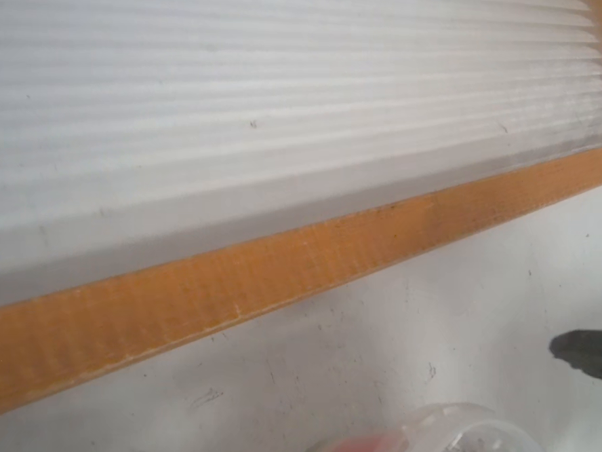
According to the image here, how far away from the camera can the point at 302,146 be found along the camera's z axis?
0.594 feet

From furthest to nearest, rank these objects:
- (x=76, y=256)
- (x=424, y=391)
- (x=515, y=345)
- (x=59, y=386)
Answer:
(x=515, y=345), (x=424, y=391), (x=76, y=256), (x=59, y=386)

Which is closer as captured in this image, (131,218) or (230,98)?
(131,218)

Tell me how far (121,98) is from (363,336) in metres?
0.113

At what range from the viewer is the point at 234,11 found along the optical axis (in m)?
0.181

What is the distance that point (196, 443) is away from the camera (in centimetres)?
13.2

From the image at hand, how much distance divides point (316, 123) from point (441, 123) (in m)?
0.076

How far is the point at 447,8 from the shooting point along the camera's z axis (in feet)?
0.842

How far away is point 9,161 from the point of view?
0.419 feet

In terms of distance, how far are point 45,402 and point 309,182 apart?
110 mm

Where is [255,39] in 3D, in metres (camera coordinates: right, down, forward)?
(-0.016, -0.061, 0.183)

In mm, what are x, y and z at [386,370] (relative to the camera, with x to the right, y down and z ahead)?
(35, 55, 177)

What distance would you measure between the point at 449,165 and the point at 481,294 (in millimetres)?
60

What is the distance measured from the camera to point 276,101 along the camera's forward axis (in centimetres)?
18.0

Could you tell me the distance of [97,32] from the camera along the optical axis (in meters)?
0.152

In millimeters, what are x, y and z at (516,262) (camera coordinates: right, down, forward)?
(116, 20, 242)

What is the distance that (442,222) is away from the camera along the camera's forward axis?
0.599 feet

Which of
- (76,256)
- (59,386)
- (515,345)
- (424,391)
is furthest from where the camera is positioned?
(515,345)

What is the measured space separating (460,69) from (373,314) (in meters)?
0.138

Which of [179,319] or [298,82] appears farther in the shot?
[298,82]

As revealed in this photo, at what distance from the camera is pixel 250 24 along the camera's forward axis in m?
0.184

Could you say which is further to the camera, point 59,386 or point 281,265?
point 281,265

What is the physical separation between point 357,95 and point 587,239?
0.630 ft
